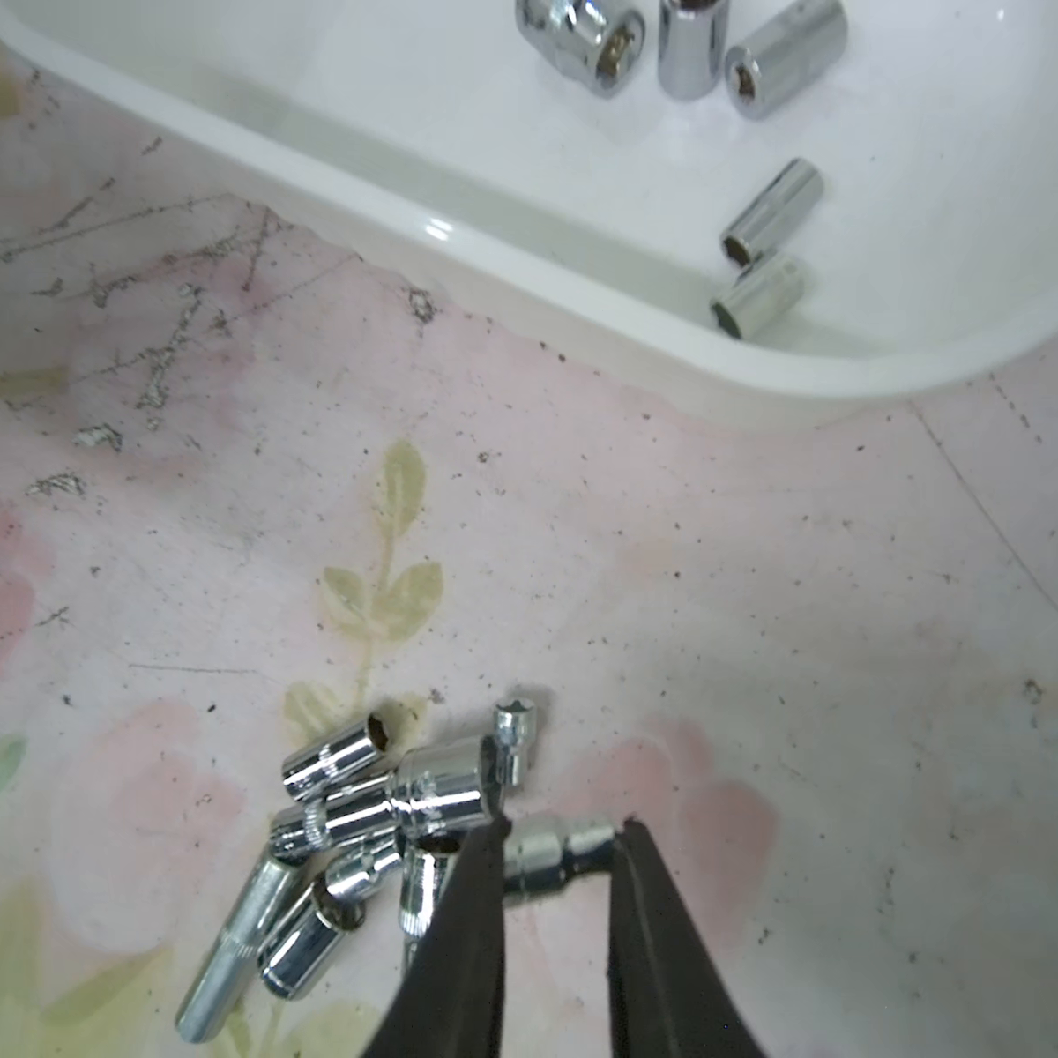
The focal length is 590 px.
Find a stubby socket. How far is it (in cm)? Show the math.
Pixel: (602, 53)
Opposite edges: (535, 48), (641, 48)
Span in the image = 641 − 535 = 106 px
True span ≈ 3.0 cm
Depth = focal length × true span / span in the image = 590 × 3.0 / 106 = 16.7 cm
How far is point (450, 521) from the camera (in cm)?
16.5
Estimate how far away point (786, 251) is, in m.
0.158
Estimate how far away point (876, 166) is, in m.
0.156
